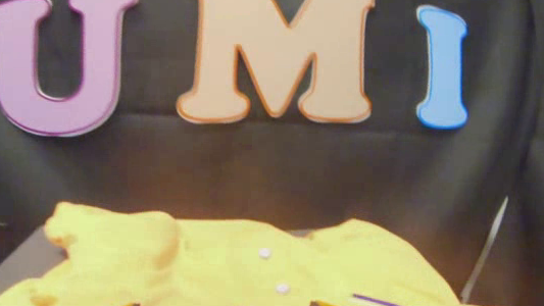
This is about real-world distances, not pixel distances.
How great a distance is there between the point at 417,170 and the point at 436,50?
0.28 m

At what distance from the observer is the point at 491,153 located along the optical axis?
653 mm

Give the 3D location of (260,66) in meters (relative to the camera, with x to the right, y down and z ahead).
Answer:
(-0.015, -0.157, 0.514)

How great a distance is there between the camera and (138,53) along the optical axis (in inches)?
18.82

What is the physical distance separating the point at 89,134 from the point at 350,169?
1.515ft

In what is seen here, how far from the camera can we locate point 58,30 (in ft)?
1.45

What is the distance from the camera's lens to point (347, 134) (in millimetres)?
576

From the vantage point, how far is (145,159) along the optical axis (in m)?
0.52

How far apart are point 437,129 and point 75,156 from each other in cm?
68.0

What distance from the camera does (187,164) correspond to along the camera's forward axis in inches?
21.18

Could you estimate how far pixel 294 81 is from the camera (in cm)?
53.0

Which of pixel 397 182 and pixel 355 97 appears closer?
pixel 355 97

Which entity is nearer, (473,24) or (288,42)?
(288,42)

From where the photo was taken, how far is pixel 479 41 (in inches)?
23.59

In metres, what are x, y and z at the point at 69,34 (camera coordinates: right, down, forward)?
(-0.326, -0.234, 0.448)

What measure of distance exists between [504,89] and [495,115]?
81 mm

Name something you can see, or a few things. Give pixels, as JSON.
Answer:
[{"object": "yellow shirt", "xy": [226, 301]}, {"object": "thin pale cord", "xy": [499, 217]}]

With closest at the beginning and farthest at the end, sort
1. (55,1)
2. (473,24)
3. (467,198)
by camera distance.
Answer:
(55,1) → (473,24) → (467,198)
